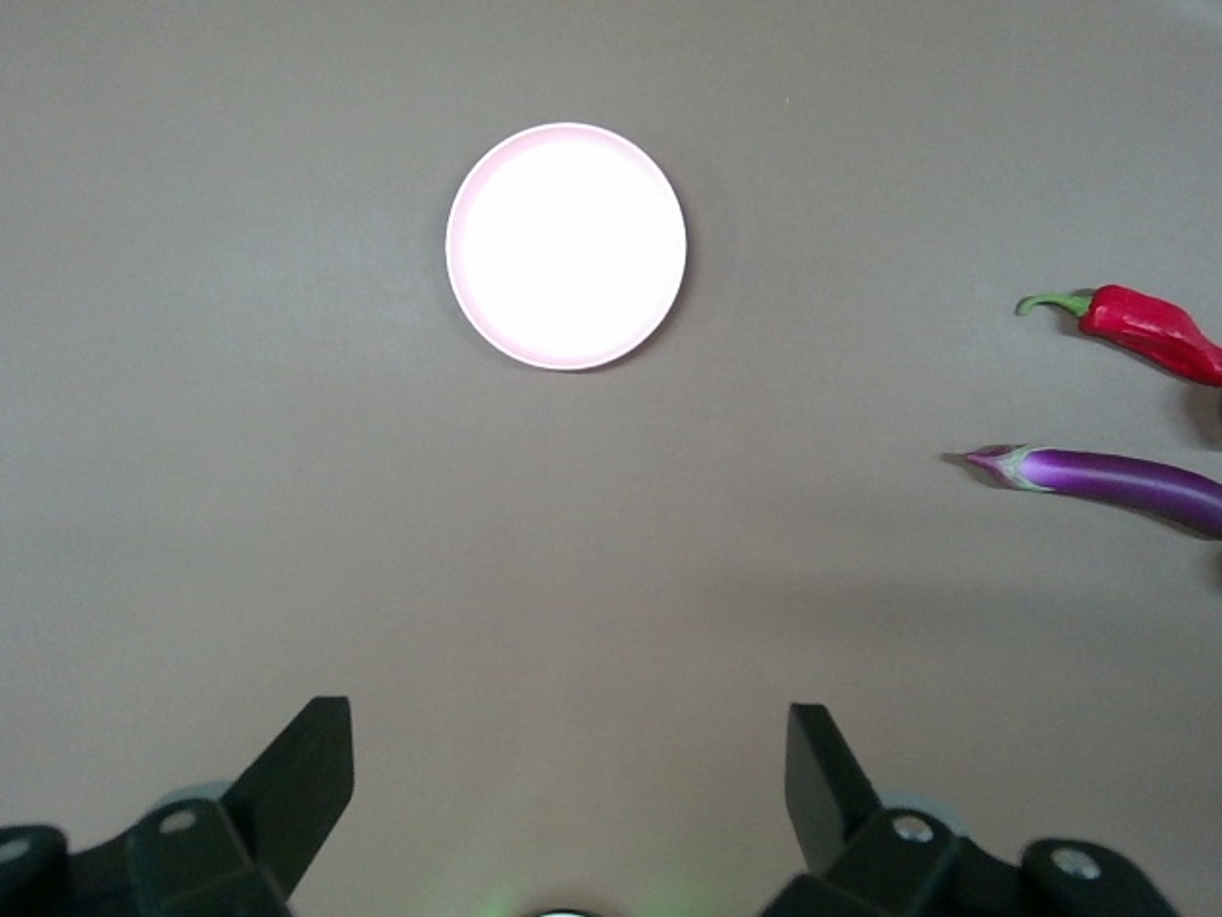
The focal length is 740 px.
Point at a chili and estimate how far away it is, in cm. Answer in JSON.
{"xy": [1138, 323], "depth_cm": 58.8}
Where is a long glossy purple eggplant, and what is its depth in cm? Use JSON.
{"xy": [1169, 491], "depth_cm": 60.1}
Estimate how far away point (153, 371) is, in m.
0.66
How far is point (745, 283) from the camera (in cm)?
63.0
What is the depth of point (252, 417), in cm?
66.5
